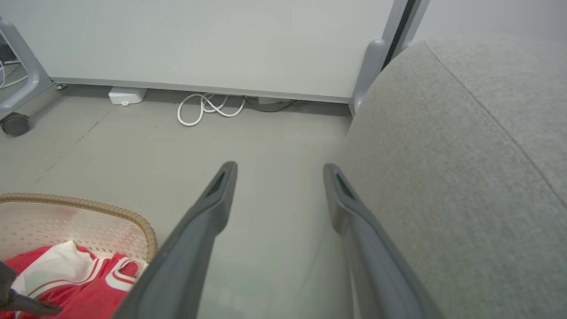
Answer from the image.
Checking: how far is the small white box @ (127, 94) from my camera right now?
25.9 inches
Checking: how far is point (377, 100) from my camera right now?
10.9 inches
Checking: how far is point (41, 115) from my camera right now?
24.4 inches
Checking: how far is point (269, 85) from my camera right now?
23.6 inches
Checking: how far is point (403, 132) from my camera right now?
8.0 inches
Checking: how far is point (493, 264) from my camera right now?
4.1 inches
